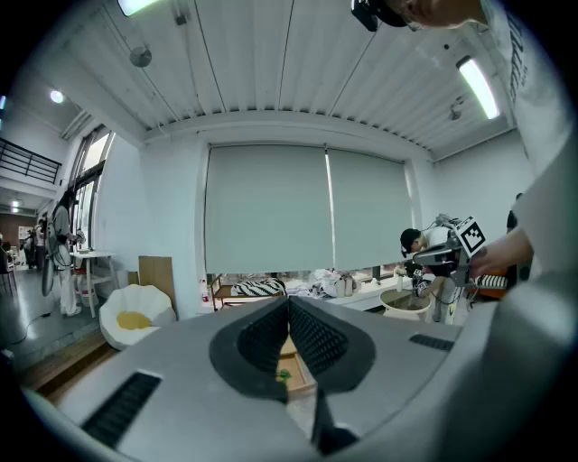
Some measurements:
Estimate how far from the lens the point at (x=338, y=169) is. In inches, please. 74.3 in
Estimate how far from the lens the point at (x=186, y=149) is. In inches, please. 56.0 in
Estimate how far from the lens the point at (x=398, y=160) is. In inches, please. 82.3 in
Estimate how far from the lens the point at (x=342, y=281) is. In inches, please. 64.1 in
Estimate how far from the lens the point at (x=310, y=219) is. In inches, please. 70.8 in
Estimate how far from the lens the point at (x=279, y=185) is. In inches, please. 69.3 in
